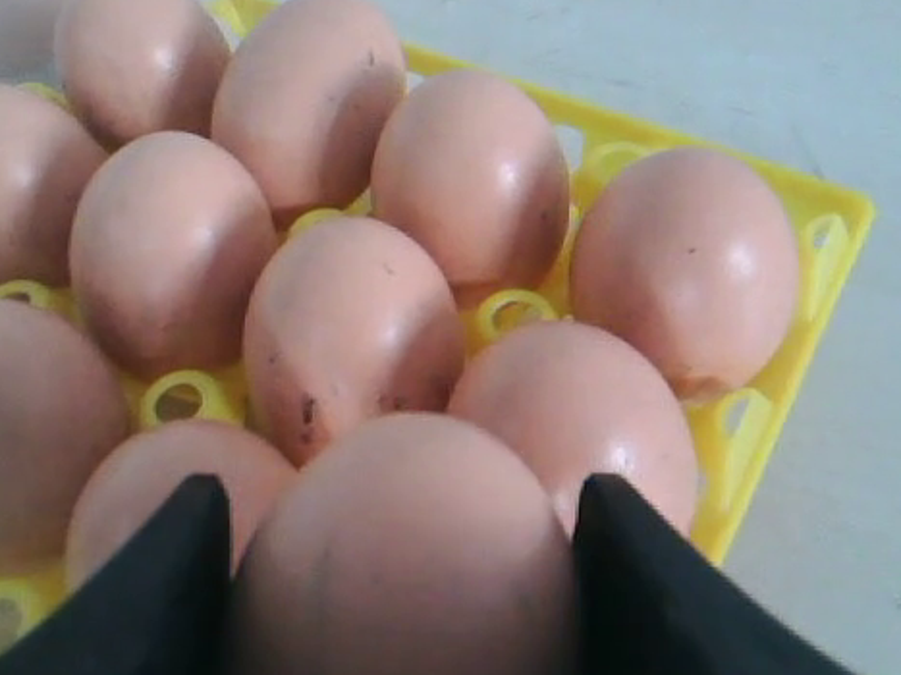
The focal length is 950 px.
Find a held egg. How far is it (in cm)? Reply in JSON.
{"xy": [404, 620], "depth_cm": 9.1}
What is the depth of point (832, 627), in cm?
19.2
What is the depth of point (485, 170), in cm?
18.7
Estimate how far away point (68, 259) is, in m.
0.215
